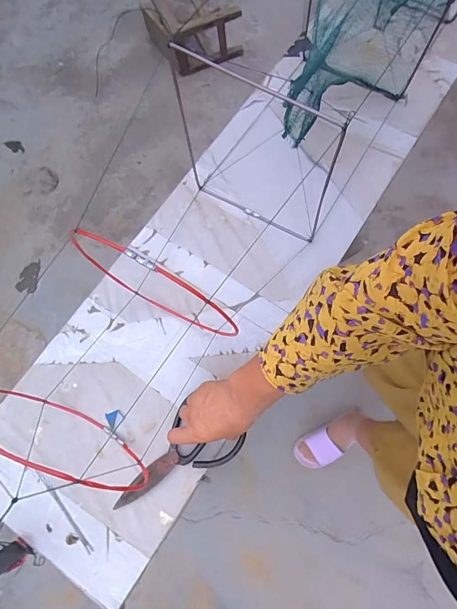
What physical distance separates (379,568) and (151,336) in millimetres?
1000

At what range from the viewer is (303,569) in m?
1.062

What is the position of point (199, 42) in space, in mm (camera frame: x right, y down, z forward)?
(-123, -1115, 1511)

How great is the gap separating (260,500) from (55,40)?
6.493ft

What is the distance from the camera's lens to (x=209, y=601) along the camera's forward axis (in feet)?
3.555

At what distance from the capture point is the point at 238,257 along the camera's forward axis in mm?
579

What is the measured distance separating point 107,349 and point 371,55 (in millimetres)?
732

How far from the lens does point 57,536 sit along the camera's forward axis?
50.7 centimetres

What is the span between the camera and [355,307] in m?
0.279

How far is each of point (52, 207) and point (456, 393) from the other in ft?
4.897

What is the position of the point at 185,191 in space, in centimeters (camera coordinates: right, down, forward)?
(-7.3, -19.3, 61.5)

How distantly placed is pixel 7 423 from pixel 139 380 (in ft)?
0.608

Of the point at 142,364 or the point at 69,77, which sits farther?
the point at 69,77

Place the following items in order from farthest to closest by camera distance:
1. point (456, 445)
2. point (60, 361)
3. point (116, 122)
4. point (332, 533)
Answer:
point (116, 122) > point (332, 533) > point (60, 361) > point (456, 445)

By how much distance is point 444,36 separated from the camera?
27.06 inches

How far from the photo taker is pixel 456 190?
1.394 metres

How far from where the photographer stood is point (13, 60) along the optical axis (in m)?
1.555

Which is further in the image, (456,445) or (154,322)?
(154,322)

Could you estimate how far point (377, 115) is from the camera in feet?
2.084

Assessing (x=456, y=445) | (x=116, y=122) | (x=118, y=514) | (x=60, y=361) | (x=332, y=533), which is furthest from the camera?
(x=116, y=122)

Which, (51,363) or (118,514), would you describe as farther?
(51,363)

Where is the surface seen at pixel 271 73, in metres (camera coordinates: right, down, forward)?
(0.081, -0.430, 0.657)

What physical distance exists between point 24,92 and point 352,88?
146.0 centimetres
